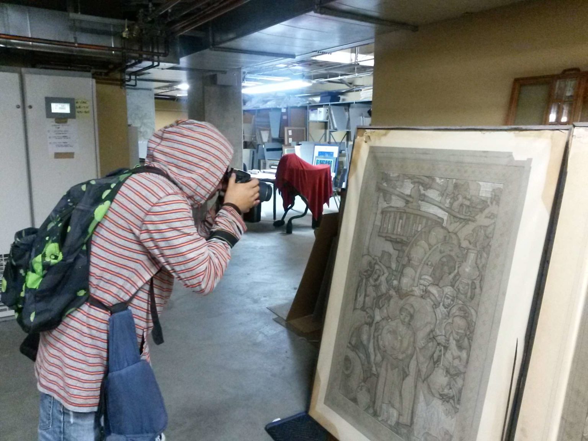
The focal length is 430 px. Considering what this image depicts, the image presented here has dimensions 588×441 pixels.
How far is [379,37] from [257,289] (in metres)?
2.21

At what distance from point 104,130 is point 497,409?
13.8 feet

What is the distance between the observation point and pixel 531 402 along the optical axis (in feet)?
3.92

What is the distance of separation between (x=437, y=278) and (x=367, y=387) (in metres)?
0.50

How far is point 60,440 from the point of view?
109 centimetres

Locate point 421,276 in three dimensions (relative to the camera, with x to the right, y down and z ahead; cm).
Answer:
(44, 20, 150)

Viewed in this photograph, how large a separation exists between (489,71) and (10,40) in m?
3.11

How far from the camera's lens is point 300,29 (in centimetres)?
274

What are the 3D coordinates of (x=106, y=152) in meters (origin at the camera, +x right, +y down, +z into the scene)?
(-1.89, -0.68, 4.34)

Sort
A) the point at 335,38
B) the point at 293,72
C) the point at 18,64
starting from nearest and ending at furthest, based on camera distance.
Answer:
the point at 335,38, the point at 18,64, the point at 293,72

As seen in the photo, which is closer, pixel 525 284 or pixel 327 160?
pixel 525 284

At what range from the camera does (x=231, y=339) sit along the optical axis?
9.29 feet

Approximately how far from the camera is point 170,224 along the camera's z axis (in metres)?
0.96

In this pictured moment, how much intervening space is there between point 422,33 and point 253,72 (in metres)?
3.21

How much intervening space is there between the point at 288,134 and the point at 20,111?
751 cm

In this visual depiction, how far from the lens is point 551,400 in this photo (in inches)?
45.8

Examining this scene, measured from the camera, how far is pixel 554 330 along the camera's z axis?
117 cm

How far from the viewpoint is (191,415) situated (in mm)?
2070

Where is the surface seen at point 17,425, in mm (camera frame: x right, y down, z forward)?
(-1270, 940, 1974)

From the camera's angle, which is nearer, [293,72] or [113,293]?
[113,293]

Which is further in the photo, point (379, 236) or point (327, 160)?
point (327, 160)

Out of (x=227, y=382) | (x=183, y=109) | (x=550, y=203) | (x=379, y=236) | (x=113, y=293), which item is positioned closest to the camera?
(x=113, y=293)

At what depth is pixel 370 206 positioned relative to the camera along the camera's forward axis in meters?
1.71
